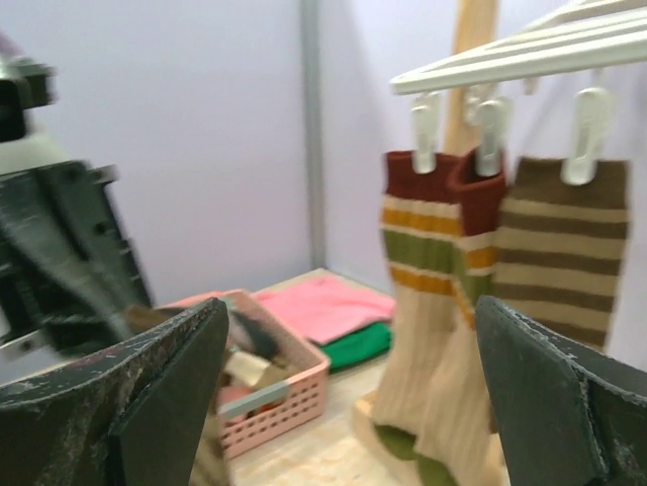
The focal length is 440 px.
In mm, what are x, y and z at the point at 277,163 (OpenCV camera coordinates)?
(-100, -176, 988)

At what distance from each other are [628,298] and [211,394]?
669mm

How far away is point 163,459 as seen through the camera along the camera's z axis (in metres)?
0.10

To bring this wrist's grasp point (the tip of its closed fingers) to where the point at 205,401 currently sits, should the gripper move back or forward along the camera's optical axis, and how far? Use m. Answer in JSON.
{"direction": "back", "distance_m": 0.021}

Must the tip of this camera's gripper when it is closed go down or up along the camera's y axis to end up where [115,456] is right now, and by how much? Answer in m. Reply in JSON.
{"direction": "down", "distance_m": 0.017}

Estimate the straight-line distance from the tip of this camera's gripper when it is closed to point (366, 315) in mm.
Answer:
623

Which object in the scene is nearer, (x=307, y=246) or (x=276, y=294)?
(x=276, y=294)

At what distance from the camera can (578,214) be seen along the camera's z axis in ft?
0.83

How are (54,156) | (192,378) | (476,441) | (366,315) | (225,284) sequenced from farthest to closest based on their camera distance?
(225,284), (366,315), (476,441), (54,156), (192,378)

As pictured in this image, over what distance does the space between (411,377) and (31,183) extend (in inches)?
13.26

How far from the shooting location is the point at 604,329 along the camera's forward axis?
0.860 ft

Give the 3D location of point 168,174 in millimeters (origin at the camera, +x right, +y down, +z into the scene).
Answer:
(-285, -126, 839)

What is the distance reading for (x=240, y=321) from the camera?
2.138 ft

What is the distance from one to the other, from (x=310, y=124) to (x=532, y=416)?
0.97 m

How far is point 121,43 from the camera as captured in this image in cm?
74.3

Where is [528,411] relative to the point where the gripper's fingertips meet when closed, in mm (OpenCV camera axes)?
(39, 18, -50)

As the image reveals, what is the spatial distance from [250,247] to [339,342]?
1.236ft

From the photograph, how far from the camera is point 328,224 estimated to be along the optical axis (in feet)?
3.54

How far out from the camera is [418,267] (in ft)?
1.27

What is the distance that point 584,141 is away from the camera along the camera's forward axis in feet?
0.77

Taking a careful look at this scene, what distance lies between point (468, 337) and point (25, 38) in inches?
28.88

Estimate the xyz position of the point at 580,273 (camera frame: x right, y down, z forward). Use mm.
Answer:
(162, 19, 260)

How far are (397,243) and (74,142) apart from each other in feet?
1.96

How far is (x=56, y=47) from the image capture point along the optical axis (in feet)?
2.27

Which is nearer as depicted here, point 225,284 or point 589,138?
point 589,138

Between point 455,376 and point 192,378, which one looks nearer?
point 192,378

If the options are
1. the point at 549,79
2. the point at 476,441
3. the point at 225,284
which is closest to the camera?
the point at 476,441
